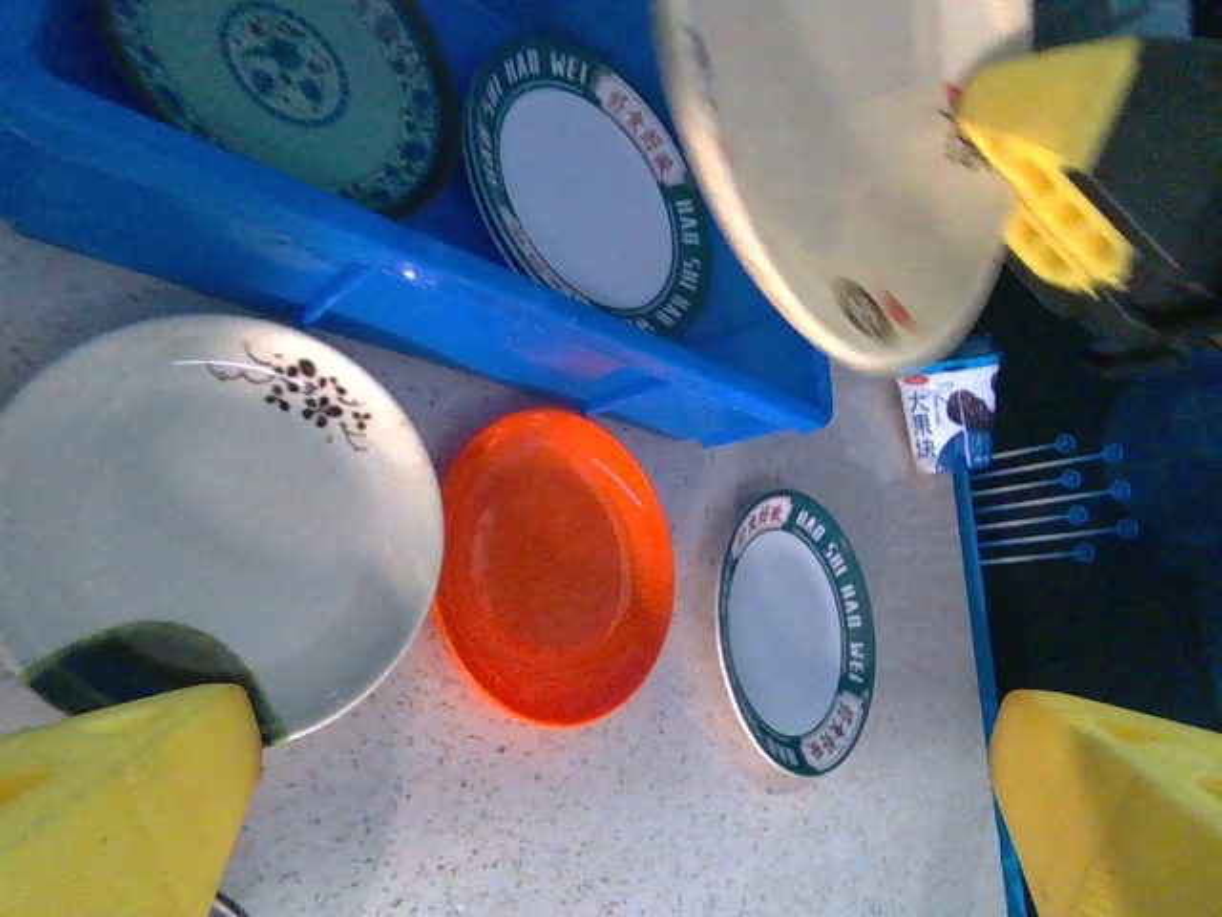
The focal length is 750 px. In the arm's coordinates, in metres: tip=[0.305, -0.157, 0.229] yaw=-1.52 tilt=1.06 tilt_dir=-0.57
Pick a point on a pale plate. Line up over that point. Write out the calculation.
Pale plate: at (329, 90)
Where the gripper would land: (146, 706)
Gap right in the image: about 0.022 m
Gap up in the image: about 0.256 m
Image right, in the arm's axes = (cos(yaw), sin(yaw)) = (cos(-1.52), sin(-1.52)) = (0.051, -0.999)
Image up, in the arm's axes = (-sin(yaw), cos(yaw)) = (0.999, 0.051)
Move = gap right * image right + gap up * image up = 0.022 * (0.051, -0.999) + 0.256 * (0.999, 0.051) = (0.257, -0.009) m
Goal = tip + move = (0.305, -0.157) + (0.257, -0.009) = (0.562, -0.166) m
Distance to move = sqrt(0.257^2 + (-0.009)^2) = 0.257 m
Lined up already (within 0.02 m)? 0.257 >= 0.02, so no
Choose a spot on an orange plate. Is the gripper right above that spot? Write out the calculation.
Orange plate: at (558, 572)
Where the gripper would land: (146, 706)
Gap right in the image: about 0.170 m
Gap up in the image: about 0.064 m
Image right, in the arm's axes = (cos(yaw), sin(yaw)) = (cos(-1.52), sin(-1.52)) = (0.051, -0.999)
Image up, in the arm's axes = (-sin(yaw), cos(yaw)) = (0.999, 0.051)
Move = gap right * image right + gap up * image up = 0.170 * (0.051, -0.999) + 0.064 * (0.999, 0.051) = (0.073, -0.167) m
Goal = tip + move = (0.305, -0.157) + (0.073, -0.167) = (0.378, -0.324) m
Distance to move = sqrt(0.073^2 + (-0.167)^2) = 0.182 m
Lined up (within 0.02 m)? 0.182 >= 0.02, so no
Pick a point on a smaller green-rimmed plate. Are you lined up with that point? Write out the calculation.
Smaller green-rimmed plate: at (795, 621)
Where the gripper would land: (146, 706)
Gap right in the image: about 0.374 m
Gap up in the image: about 0.054 m
Image right, in the arm's axes = (cos(yaw), sin(yaw)) = (cos(-1.52), sin(-1.52)) = (0.051, -0.999)
Image up, in the arm's axes = (-sin(yaw), cos(yaw)) = (0.999, 0.051)
Move = gap right * image right + gap up * image up = 0.374 * (0.051, -0.999) + 0.054 * (0.999, 0.051) = (0.073, -0.371) m
Goal = tip + move = (0.305, -0.157) + (0.073, -0.371) = (0.378, -0.528) m
Distance to move = sqrt(0.073^2 + (-0.371)^2) = 0.378 m
Lined up (within 0.02 m)? 0.378 >= 0.02, so no
